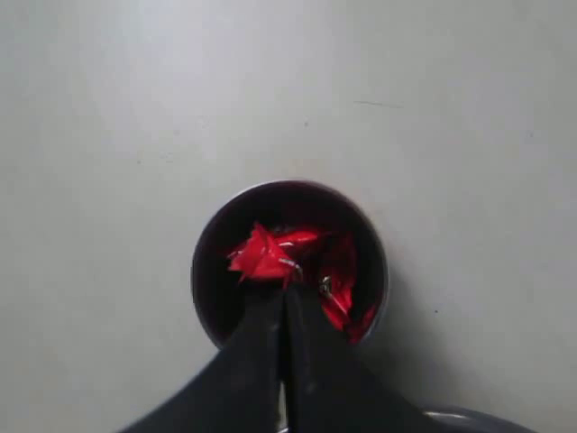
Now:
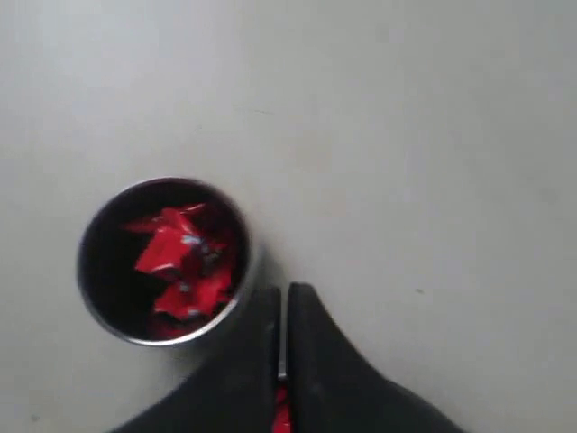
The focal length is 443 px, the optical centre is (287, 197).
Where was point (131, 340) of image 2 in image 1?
hidden
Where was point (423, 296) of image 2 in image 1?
out of view
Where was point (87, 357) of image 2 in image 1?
[190, 365]
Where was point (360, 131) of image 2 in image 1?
[505, 125]
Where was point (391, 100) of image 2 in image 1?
[547, 87]
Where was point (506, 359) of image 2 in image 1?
out of view
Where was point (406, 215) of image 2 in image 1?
[563, 229]
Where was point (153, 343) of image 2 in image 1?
hidden
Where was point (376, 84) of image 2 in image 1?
[528, 68]
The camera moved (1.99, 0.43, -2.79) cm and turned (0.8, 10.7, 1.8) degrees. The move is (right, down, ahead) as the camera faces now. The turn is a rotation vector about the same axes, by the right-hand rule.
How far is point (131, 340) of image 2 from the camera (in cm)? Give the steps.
In image 1: hidden, so can't triangulate
Estimated depth: about 16.9 cm
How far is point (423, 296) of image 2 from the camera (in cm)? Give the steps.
In image 1: out of view, so can't triangulate
Estimated depth: about 25.6 cm
